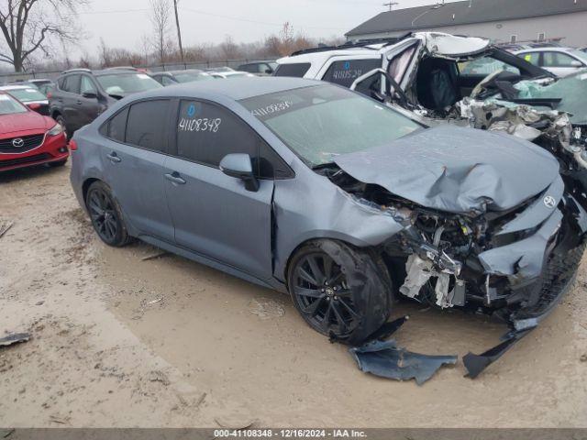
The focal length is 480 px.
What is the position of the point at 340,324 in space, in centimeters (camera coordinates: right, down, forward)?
(31, 69, 315)

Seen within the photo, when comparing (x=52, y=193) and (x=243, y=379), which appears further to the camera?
(x=52, y=193)

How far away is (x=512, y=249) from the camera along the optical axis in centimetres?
268

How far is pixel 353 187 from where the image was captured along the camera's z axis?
3.18 meters

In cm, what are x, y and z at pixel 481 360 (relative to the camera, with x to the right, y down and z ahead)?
(109, 81, 278)

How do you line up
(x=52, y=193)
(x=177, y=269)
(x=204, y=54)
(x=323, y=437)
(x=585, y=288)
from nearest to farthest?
1. (x=323, y=437)
2. (x=585, y=288)
3. (x=177, y=269)
4. (x=52, y=193)
5. (x=204, y=54)

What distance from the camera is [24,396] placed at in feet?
9.91

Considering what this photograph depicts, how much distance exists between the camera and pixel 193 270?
4543 millimetres

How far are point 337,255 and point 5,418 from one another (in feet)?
7.25

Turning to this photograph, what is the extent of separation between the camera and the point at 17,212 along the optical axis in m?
6.68

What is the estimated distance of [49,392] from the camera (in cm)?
304

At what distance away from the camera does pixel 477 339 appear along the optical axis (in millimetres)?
3203

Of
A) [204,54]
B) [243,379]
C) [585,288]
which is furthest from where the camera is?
[204,54]

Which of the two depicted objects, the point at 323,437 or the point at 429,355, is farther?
the point at 429,355

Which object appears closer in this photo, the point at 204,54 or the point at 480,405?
the point at 480,405

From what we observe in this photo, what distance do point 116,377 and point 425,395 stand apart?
1942 millimetres

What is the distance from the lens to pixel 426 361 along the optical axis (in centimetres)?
298

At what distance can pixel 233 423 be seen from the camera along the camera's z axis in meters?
2.68

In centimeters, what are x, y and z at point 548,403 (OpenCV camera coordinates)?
(139, 100, 262)

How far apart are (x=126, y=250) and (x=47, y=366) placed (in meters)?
1.91

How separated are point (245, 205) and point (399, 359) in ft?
4.84

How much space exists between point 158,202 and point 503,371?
9.71 ft

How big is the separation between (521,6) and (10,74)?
1744 inches
